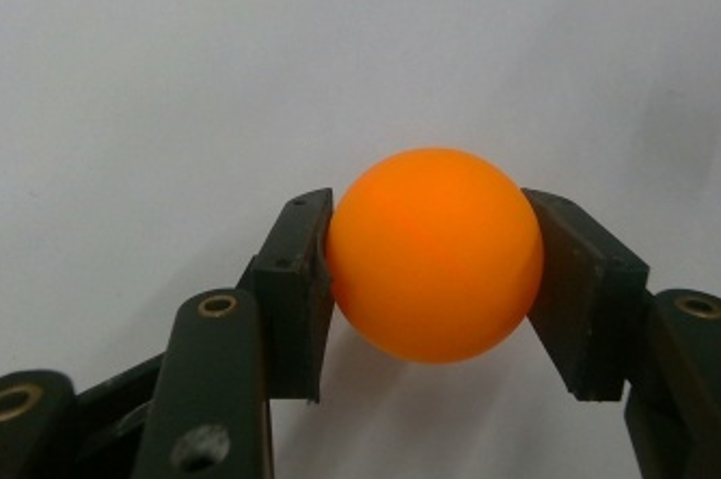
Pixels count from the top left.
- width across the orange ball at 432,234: 40 millimeters
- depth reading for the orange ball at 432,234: 80 millimeters
